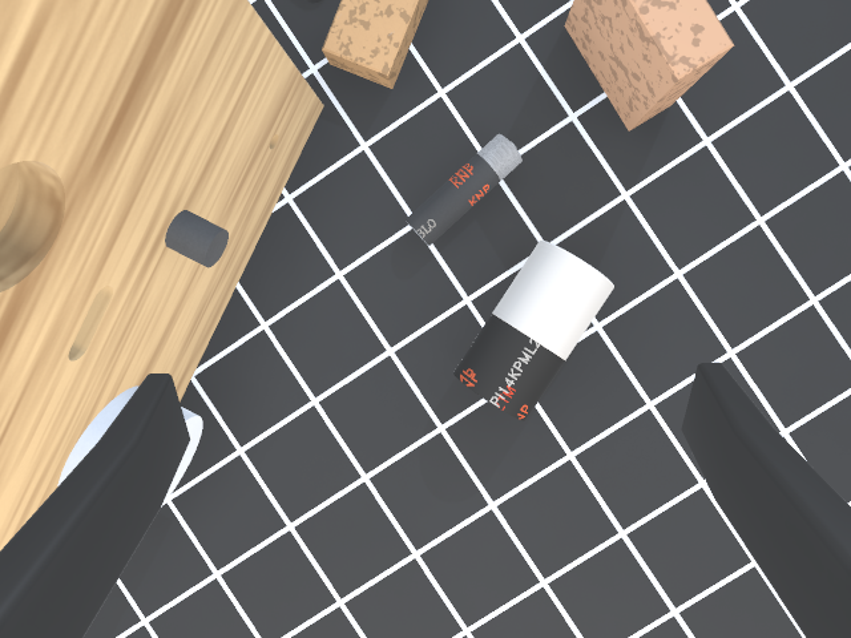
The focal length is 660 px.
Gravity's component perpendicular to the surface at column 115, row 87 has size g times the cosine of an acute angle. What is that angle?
about 90 deg

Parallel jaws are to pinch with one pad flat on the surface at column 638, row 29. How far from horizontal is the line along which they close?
about 1 deg

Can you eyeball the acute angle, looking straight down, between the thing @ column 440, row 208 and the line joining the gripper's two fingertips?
about 41 deg

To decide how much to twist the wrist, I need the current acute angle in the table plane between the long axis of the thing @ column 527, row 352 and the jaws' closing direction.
about 56 deg

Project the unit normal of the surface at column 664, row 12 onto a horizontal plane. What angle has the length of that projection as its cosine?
about 90 deg

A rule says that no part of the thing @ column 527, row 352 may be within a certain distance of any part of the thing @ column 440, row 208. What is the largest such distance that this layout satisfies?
about 3cm

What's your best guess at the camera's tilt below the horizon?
about 86 deg

